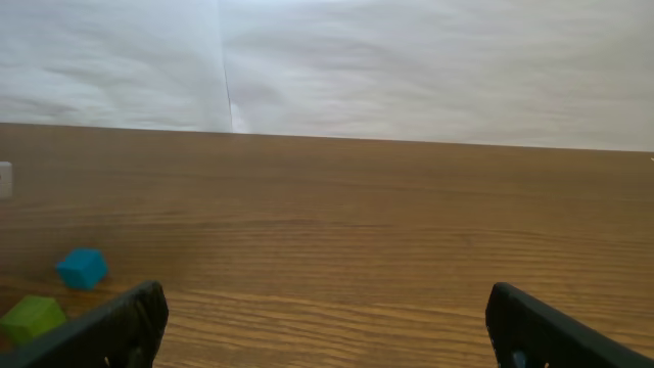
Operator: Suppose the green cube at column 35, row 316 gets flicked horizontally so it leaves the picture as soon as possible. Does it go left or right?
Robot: left
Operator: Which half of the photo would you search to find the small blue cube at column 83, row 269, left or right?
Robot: left
